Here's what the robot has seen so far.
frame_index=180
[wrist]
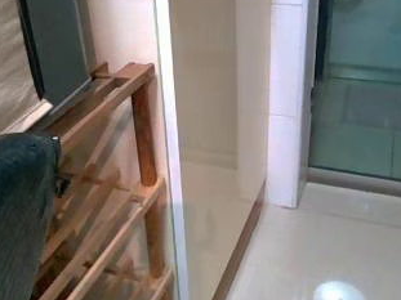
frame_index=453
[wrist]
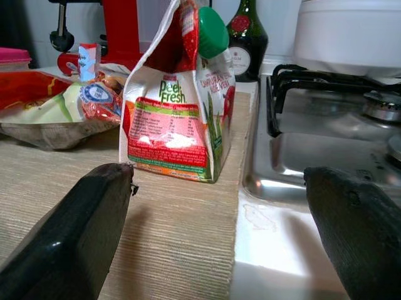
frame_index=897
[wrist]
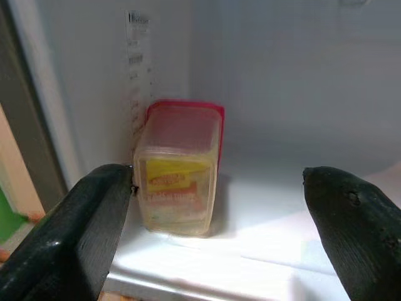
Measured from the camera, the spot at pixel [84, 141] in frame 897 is 6.0 inches away.
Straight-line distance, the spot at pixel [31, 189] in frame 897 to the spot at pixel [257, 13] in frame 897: 10.5 inches.
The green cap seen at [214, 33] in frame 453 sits 5.8 inches from the camera.
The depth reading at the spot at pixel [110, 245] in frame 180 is 27.0 inches.
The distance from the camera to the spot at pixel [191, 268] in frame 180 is 33.9 inches.
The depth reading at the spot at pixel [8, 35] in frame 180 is 17.1 inches.
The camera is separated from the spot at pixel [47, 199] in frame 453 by 5.5 inches.
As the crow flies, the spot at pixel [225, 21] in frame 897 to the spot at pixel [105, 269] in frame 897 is 10.9 inches.
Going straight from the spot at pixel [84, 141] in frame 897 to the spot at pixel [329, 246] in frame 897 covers 5.4 inches.
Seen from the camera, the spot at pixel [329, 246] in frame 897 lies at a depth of 3.2 inches.
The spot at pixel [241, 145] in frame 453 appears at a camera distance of 8.3 inches.
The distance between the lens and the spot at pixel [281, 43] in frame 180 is 44.1 inches.
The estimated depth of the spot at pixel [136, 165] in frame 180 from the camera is 29.4 inches.
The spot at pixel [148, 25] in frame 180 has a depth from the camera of 25.5 inches.
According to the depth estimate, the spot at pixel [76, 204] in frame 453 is 2.5 inches from the camera.
